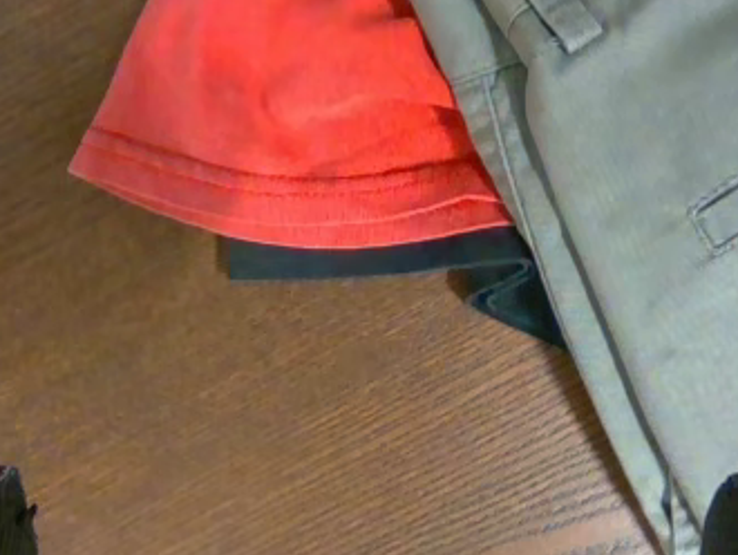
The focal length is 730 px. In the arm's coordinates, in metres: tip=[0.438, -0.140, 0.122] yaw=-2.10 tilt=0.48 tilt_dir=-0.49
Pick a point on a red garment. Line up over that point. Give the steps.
Red garment: pixel (276, 133)
Spot straight below the gripper: (376, 376)
Error right in the image: about -0.031 m
Error up in the image: about 0.072 m
Image right, in the arm's axes = (cos(yaw), sin(yaw)) = (cos(-2.10), sin(-2.10)) = (-0.505, -0.863)
Image up, in the arm's axes = (-sin(yaw), cos(yaw)) = (0.863, -0.505)
Move = error right * image right + error up * image up = -0.031 * (-0.505, -0.863) + 0.072 * (0.863, -0.505) = (0.078, -0.010) m
Target = tip + move = (0.438, -0.140) + (0.078, -0.010) = (0.516, -0.150) m
Distance to move = sqrt(0.078^2 + (-0.010)^2) = 0.079 m
Lined up already (within 0.02 m)? 0.079 >= 0.02, so no
